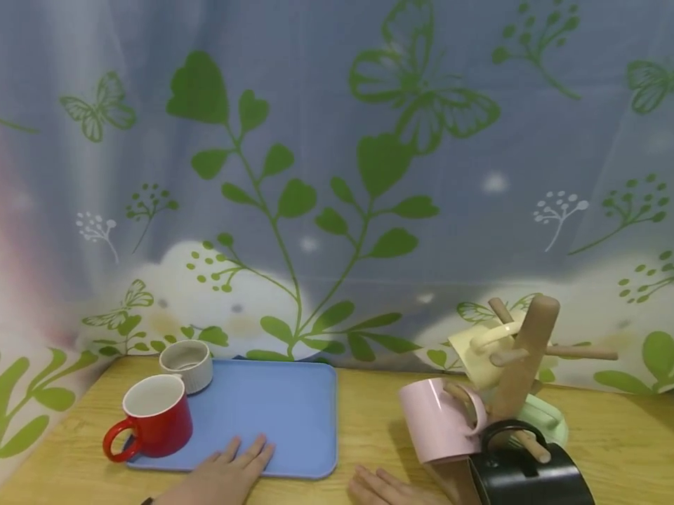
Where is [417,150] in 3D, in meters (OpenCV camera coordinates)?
(0.092, -0.131, 0.415)

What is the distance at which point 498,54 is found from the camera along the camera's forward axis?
36.3cm

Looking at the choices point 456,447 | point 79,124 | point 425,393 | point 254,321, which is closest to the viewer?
point 79,124

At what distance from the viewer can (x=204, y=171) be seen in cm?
44.6

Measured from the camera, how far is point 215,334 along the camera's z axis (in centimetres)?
61.3

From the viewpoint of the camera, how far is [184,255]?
1.704 feet

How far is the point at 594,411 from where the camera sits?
601 millimetres

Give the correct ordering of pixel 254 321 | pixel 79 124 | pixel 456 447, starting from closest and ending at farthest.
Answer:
pixel 79 124
pixel 456 447
pixel 254 321

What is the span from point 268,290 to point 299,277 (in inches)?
2.40

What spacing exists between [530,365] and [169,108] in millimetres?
497

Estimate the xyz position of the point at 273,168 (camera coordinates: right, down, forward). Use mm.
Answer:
(-79, -116, 433)

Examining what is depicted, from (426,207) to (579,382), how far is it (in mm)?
460

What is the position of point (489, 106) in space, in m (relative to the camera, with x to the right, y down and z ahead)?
(0.162, -0.173, 0.391)

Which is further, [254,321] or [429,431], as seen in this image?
[254,321]

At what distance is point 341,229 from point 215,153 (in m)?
0.193

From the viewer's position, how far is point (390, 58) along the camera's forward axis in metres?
0.365

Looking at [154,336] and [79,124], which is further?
[154,336]

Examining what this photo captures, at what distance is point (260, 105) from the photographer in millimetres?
399

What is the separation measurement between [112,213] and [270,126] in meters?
0.236

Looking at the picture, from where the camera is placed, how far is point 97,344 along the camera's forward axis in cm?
60.6

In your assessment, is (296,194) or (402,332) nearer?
(296,194)

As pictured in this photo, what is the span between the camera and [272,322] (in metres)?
0.590

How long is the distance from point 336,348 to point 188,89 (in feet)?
1.616
